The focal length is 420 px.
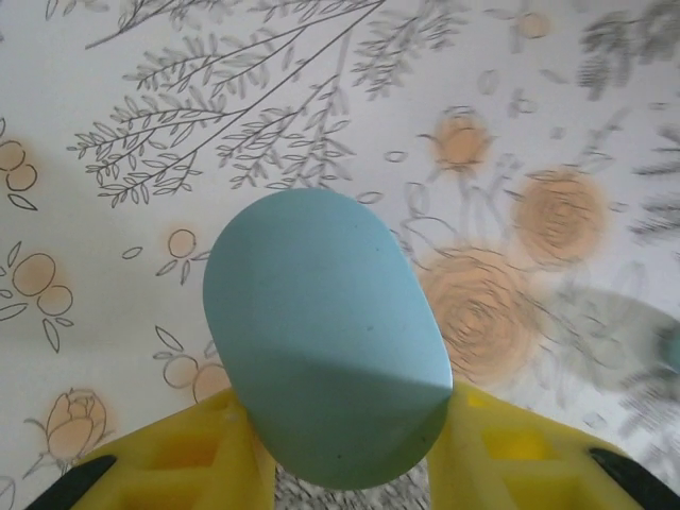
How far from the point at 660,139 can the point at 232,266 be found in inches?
5.56

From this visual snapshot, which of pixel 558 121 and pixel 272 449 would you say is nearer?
pixel 272 449

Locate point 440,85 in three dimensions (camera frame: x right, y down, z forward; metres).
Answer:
(0.031, -0.054, 0.132)

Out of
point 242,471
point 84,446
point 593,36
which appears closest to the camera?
point 242,471

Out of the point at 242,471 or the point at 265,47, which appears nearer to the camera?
the point at 242,471

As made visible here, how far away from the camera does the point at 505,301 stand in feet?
0.408

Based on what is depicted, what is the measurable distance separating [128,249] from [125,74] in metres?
0.055

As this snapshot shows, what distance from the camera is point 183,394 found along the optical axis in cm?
11.7

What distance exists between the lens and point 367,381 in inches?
2.94

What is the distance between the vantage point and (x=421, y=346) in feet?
0.250

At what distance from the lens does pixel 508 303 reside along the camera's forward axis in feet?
0.408

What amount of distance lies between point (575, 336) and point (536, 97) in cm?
7.6

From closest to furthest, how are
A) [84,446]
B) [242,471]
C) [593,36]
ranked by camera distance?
[242,471] < [84,446] < [593,36]

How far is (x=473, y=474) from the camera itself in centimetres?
5.7

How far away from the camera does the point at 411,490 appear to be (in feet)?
0.383

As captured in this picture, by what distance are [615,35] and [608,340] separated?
10.0 centimetres

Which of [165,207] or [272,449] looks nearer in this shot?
[272,449]

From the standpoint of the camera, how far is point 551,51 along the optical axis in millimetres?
135

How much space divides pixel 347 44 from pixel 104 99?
78 millimetres

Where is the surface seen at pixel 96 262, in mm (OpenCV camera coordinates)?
(-73, 2, 121)

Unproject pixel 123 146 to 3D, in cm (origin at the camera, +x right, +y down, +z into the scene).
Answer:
(-6.7, -3.3, 12.5)

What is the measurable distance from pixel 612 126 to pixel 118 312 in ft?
0.537

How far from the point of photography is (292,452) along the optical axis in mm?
76
